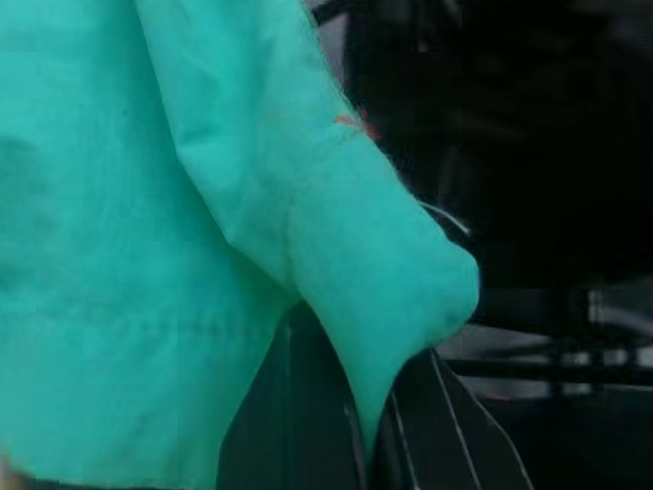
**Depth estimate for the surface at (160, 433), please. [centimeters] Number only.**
9.1

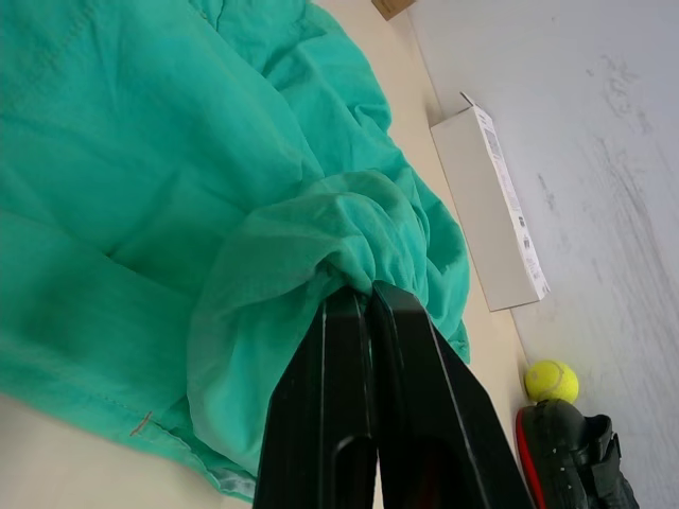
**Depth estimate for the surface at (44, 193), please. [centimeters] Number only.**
13.5

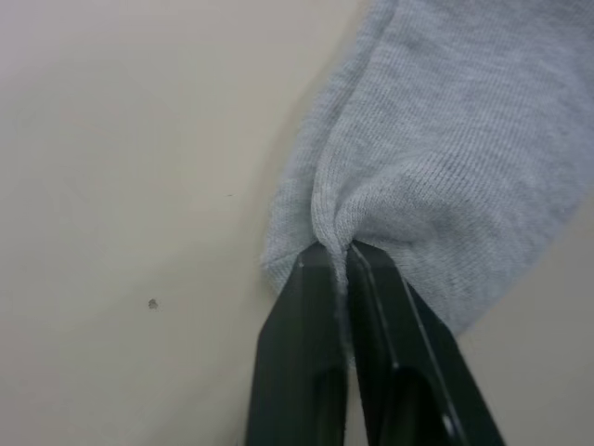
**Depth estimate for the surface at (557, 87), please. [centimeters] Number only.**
10.5

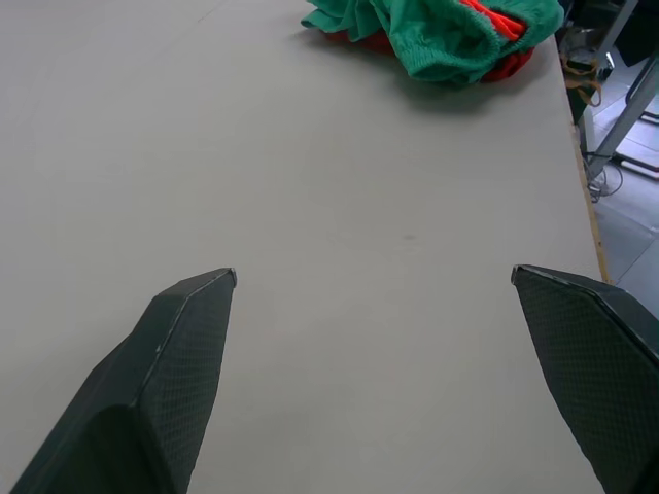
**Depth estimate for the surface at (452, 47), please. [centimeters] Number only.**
32.0

